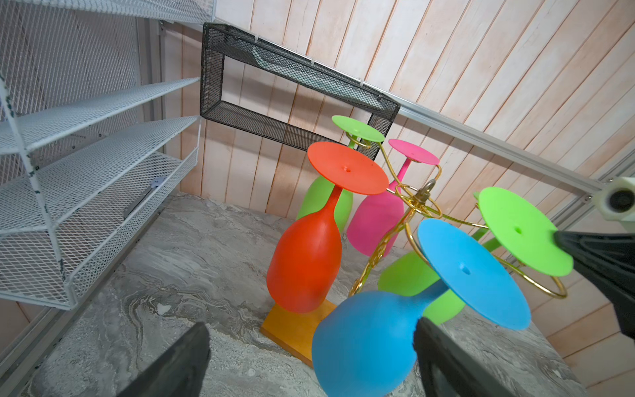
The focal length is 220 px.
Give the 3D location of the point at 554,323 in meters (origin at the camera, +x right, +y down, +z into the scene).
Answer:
(0.765, 0.346, 0.694)

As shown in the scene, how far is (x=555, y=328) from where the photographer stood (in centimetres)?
69.0

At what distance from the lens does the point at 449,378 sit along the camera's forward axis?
0.070 m

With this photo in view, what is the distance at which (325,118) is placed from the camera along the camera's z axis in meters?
0.551

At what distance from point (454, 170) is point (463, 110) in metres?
0.159

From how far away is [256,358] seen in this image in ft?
1.211

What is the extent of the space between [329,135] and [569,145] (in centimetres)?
65.9

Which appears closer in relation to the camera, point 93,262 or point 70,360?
point 93,262

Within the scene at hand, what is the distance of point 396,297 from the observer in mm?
188

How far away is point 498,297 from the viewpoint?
0.133 metres

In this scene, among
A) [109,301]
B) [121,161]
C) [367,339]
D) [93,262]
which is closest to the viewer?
[367,339]

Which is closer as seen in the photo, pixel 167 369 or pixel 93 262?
pixel 167 369

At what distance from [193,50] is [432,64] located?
20.43 inches

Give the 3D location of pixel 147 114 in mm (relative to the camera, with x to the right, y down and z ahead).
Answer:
(-359, -185, 487)

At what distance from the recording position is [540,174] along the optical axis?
0.653m

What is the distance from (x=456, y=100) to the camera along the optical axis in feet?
1.776

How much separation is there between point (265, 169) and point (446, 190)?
0.545m

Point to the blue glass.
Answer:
(364, 343)
